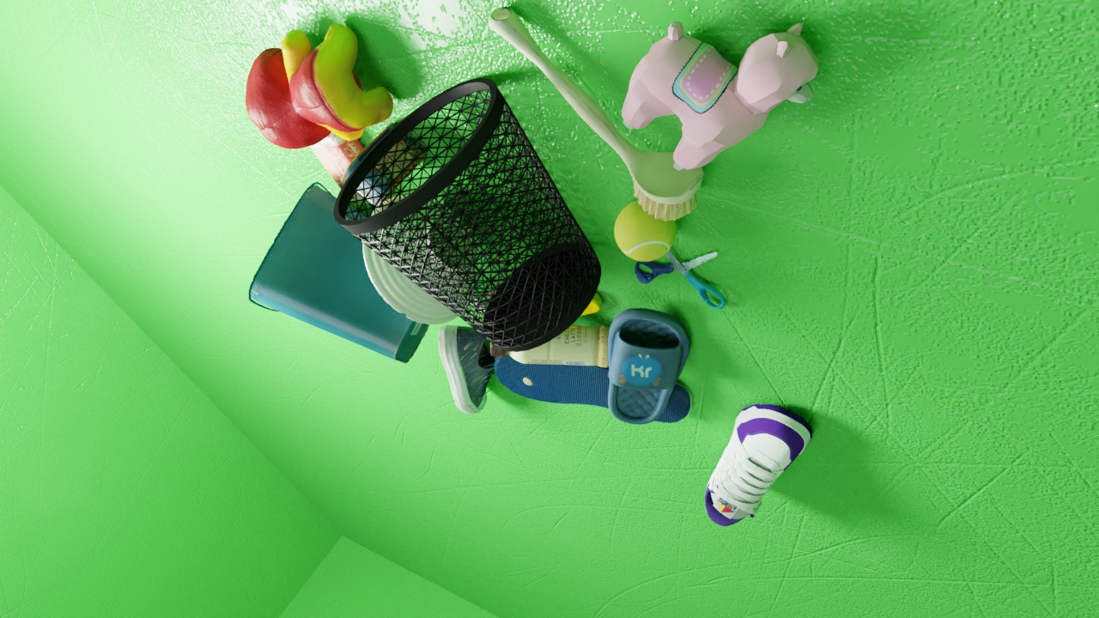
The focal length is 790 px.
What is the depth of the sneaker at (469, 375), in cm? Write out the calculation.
Opposite edges: (448, 325), (476, 413)
True size across the line of sight ~ 15.6 cm
Size in the image = sqrt((476 - 448)**2 + (413 - 325)**2) = 92 px
Distance = focal length * true size / size in the image = 790 * 15.6 / 92 = 134.0 cm
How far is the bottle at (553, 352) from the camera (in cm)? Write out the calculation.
Opposite edges: (508, 353), (607, 356)
True size across the line of sight ~ 13.5 cm
Size in the image = sqrt((607 - 508)**2 + (356 - 353)**2) = 99 px
Distance = focal length * true size / size in the image = 790 * 13.5 / 99 = 107.7 cm
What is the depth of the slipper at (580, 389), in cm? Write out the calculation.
Opposite edges: (494, 372), (690, 405)
True size across the line of sight ~ 28.7 cm
Size in the image = sqrt((690 - 494)**2 + (405 - 372)**2) = 199 px
Distance = focal length * true size / size in the image = 790 * 28.7 / 199 = 113.9 cm
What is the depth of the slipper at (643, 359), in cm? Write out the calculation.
Opposite edges: (645, 308), (645, 423)
True size across the line of sight ~ 14.9 cm
Size in the image = 423 - 308 = 115 px
Distance = focal length * true size / size in the image = 790 * 14.9 / 115 = 102.4 cm
